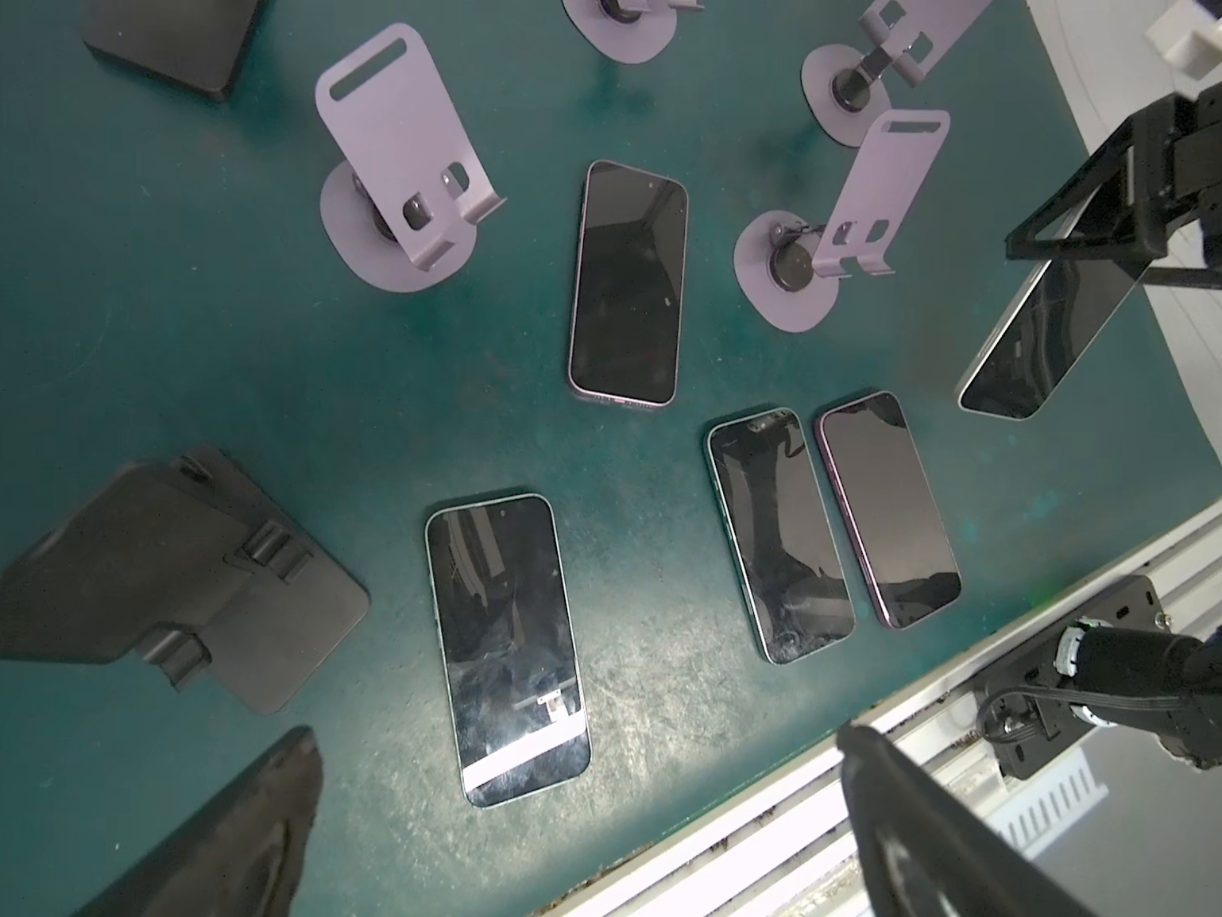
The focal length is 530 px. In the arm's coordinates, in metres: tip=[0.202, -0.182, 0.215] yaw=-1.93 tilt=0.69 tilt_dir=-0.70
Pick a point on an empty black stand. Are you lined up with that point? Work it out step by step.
Empty black stand: at (156, 578)
Going straight down, the gripper lands at: (470, 631)
Gap right in the image ≈ -0.118 m
Gap up in the image ≈ 0.029 m
Image right, in the arm's axes = (cos(yaw), sin(yaw)) = (cos(-1.93), sin(-1.93)) = (-0.352, -0.936)
Image up, in the arm's axes = (-sin(yaw), cos(yaw)) = (0.936, -0.352)
Move = gap right × image right + gap up × image up = -0.118 × (-0.352, -0.936) + 0.029 × (0.936, -0.352) = (0.069, 0.100) m
New position = tip + move = (0.202, -0.182) + (0.069, 0.100) = (0.271, -0.082) m
Distance to move = √(0.069² + 0.100²) = 0.121 m
Lined up (within 0.02 m)? 0.121 ≥ 0.02, so no
